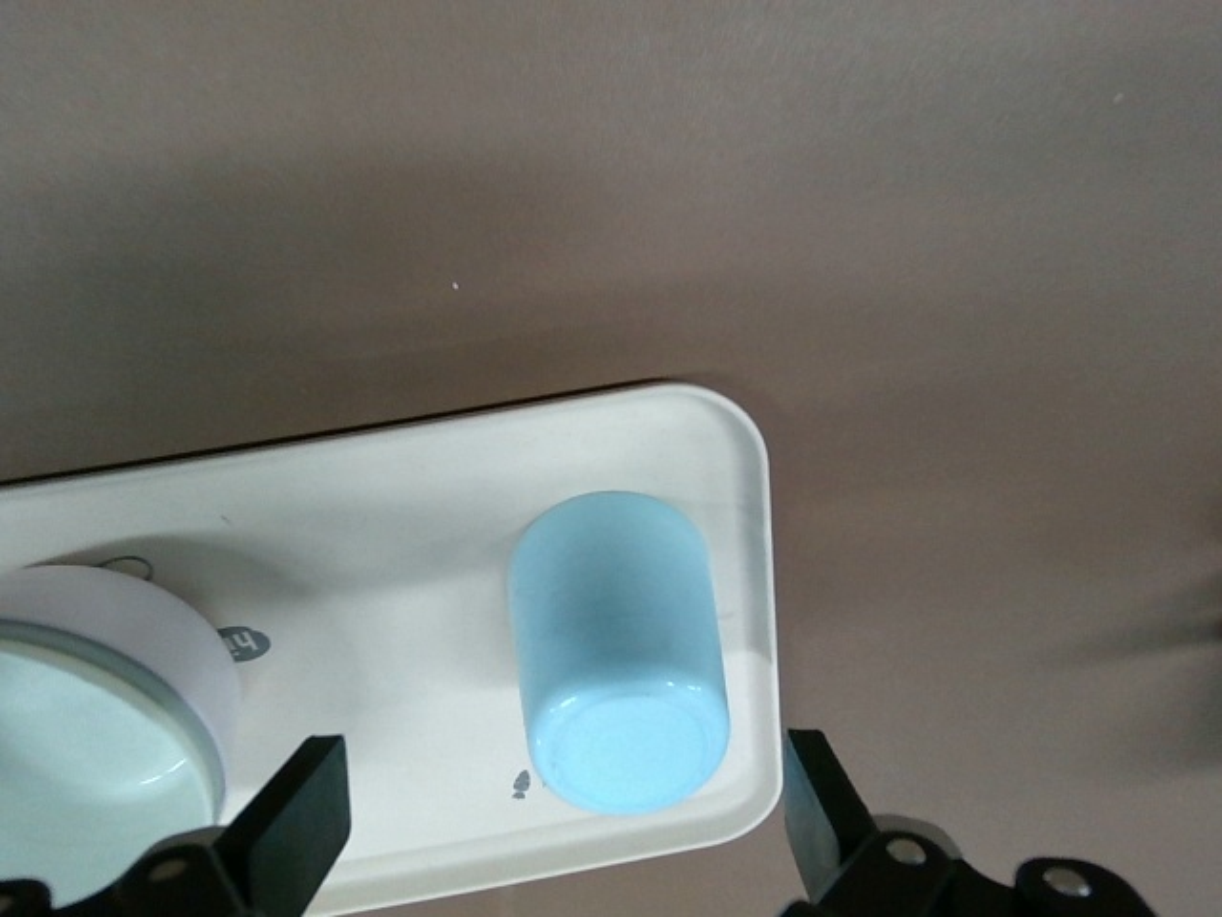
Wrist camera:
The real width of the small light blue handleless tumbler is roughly 60 mm.
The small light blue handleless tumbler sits 215 mm from the camera.
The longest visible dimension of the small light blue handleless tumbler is 103 mm.
